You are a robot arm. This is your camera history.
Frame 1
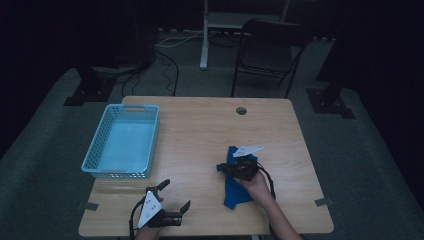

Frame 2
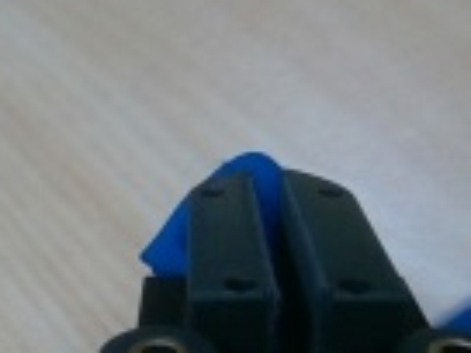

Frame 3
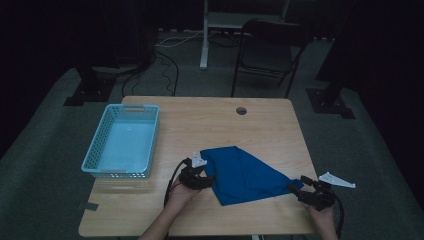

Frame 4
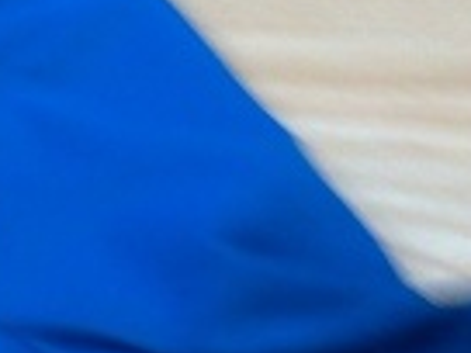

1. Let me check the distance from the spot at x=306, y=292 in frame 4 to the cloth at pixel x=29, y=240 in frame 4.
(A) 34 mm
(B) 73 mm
B
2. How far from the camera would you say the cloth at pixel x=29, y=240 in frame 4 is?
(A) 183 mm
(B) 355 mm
A
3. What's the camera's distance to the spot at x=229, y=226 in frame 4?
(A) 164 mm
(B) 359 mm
A
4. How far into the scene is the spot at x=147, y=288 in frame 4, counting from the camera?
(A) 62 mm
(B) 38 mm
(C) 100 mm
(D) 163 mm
D
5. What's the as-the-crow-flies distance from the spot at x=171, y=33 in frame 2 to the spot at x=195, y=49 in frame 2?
12 mm.
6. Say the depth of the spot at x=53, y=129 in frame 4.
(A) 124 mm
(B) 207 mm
B
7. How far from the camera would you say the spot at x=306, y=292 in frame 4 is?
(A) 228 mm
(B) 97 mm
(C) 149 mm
C
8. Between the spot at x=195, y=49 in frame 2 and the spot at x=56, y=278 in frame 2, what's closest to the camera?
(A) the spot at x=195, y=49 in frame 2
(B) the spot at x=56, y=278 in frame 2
B
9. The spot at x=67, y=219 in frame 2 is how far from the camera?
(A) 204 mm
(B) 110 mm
A
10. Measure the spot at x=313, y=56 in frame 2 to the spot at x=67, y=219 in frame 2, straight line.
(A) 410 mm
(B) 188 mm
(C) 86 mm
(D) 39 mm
C
